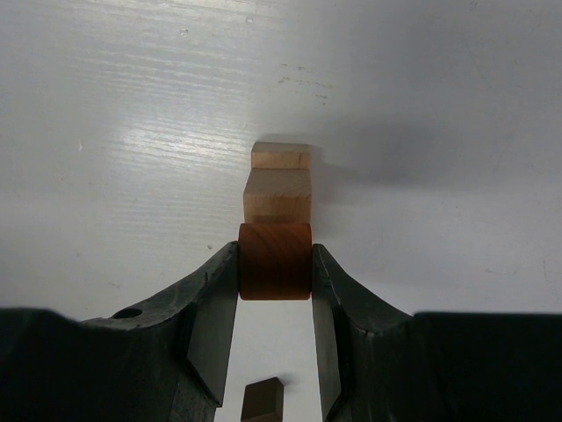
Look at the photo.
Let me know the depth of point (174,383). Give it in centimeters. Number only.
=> 6.7
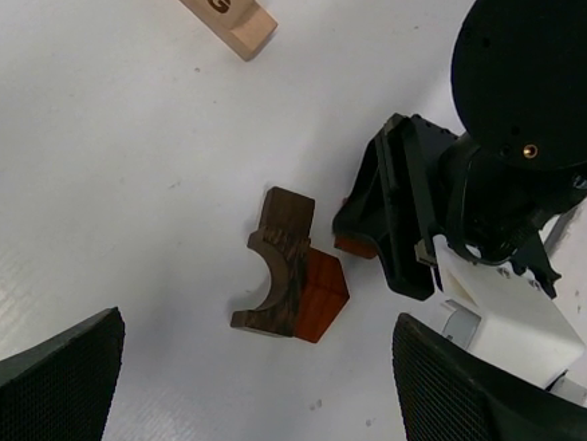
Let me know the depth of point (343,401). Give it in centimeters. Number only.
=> 33.1
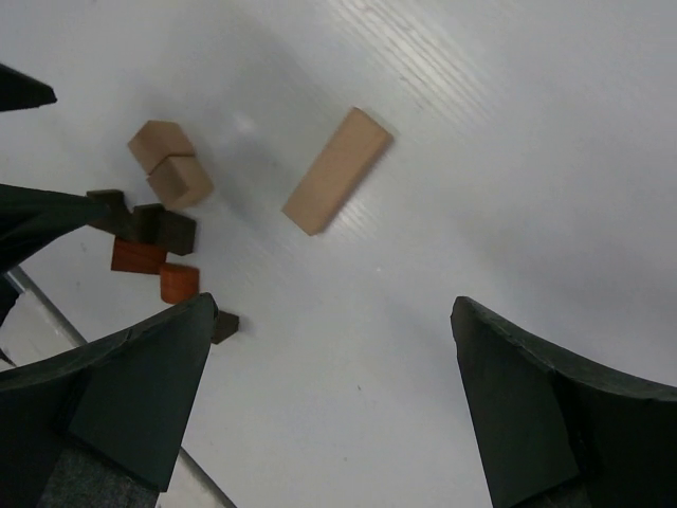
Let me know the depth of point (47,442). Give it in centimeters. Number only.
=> 6.8
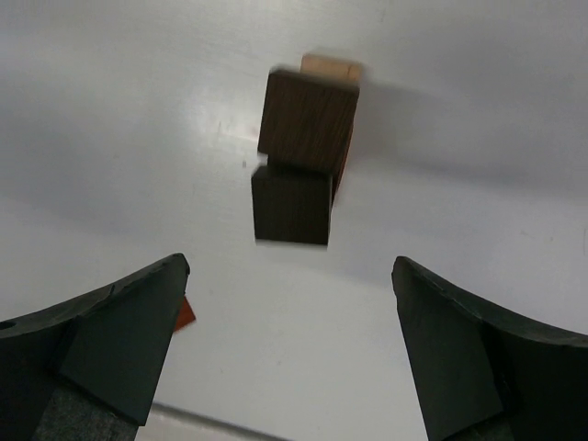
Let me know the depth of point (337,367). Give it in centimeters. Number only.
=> 30.1
